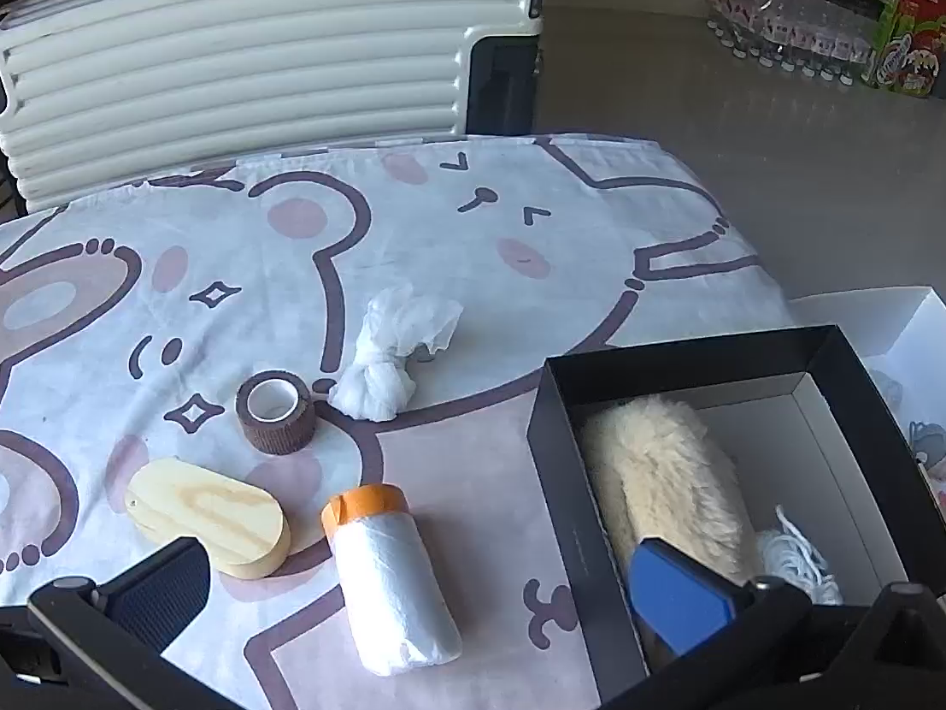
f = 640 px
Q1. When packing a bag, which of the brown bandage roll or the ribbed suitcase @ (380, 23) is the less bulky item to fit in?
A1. The brown bandage roll.

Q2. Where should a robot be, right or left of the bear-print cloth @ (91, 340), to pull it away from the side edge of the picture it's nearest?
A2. Right.

